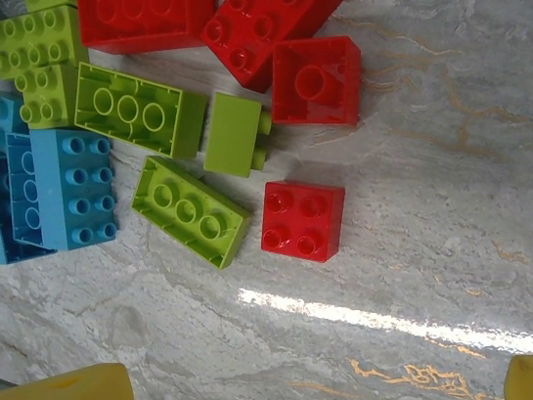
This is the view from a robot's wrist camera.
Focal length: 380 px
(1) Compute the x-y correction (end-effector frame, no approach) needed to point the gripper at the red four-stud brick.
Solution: Left 6 millimeters; up 5 millimeters
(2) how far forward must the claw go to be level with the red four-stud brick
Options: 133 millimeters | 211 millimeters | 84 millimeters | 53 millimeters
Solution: 84 millimeters
